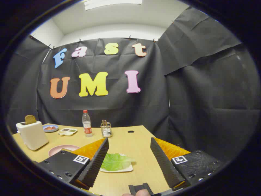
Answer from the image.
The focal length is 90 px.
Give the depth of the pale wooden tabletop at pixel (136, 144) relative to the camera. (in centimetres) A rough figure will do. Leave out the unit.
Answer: 44
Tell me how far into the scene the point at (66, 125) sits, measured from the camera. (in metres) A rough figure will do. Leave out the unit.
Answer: 0.82
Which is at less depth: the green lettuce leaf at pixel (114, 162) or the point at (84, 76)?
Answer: green lettuce leaf at pixel (114, 162)
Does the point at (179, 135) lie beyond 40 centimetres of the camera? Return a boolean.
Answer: True
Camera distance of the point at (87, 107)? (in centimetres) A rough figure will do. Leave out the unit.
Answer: 92
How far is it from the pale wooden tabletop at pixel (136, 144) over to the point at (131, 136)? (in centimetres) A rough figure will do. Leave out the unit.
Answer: 14
